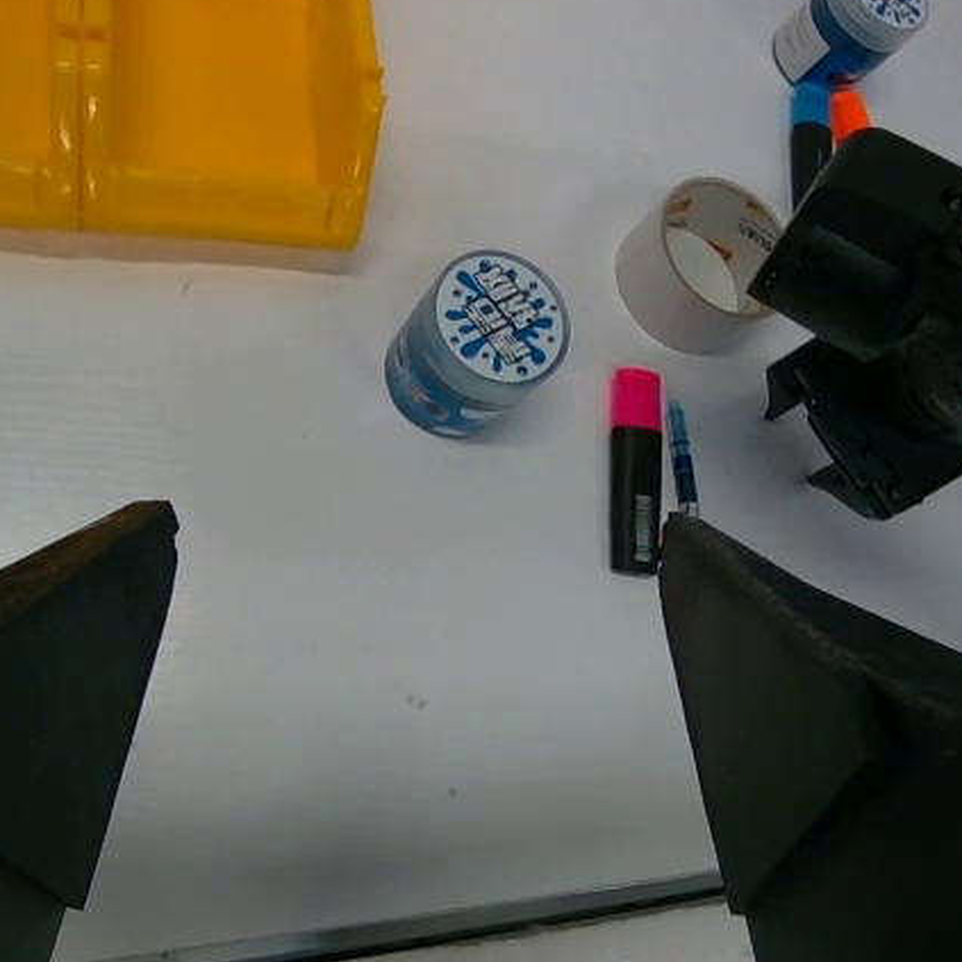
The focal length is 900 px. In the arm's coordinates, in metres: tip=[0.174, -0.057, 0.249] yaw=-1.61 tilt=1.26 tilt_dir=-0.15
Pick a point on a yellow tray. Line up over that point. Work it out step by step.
Yellow tray: pixel (30, 51)
Spot straight below the gripper: (224, 664)
Offset right in the image ≈ -0.118 m
Offset up in the image ≈ 0.271 m
Image right, in the arm's axes = (cos(yaw), sin(yaw)) = (cos(-1.61), sin(-1.61)) = (-0.039, -0.999)
Image up, in the arm's axes = (-sin(yaw), cos(yaw)) = (0.999, -0.039)
Move = offset right * image right + offset up * image up = -0.118 * (-0.039, -0.999) + 0.271 * (0.999, -0.039) = (0.275, 0.107) m
Goal = tip + move = (0.174, -0.057) + (0.275, 0.107) = (0.449, 0.050) m
Distance to move = sqrt(0.275^2 + 0.107^2) = 0.295 m
Lined up before moving (within 0.02 m)? 0.295 >= 0.02, so no
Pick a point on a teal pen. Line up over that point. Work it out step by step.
Teal pen: pixel (683, 465)
Spot straight below the gripper: (224, 664)
Offset right in the image ≈ 0.222 m
Offset up in the image ≈ 0.111 m
Image right, in the arm's axes = (cos(yaw), sin(yaw)) = (cos(-1.61), sin(-1.61)) = (-0.039, -0.999)
Image up, in the arm's axes = (-sin(yaw), cos(yaw)) = (0.999, -0.039)
Move = offset right * image right + offset up * image up = 0.222 * (-0.039, -0.999) + 0.111 * (0.999, -0.039) = (0.102, -0.226) m
Goal = tip + move = (0.174, -0.057) + (0.102, -0.226) = (0.276, -0.283) m
Distance to move = sqrt(0.102^2 + (-0.226)^2) = 0.248 m
Lined up before moving (within 0.02 m)? 0.248 >= 0.02, so no
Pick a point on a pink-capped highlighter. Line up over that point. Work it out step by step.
Pink-capped highlighter: pixel (637, 415)
Spot straight below the gripper: (224, 664)
Offset right in the image ≈ 0.189 m
Offset up in the image ≈ 0.130 m
Image right, in the arm's axes = (cos(yaw), sin(yaw)) = (cos(-1.61), sin(-1.61)) = (-0.039, -0.999)
Image up, in the arm's axes = (-sin(yaw), cos(yaw)) = (0.999, -0.039)
Move = offset right * image right + offset up * image up = 0.189 * (-0.039, -0.999) + 0.130 * (0.999, -0.039) = (0.122, -0.194) m
Goal = tip + move = (0.174, -0.057) + (0.122, -0.194) = (0.296, -0.251) m
Distance to move = sqrt(0.122^2 + (-0.194)^2) = 0.229 m
Lined up before moving (within 0.02 m)? 0.229 >= 0.02, so no
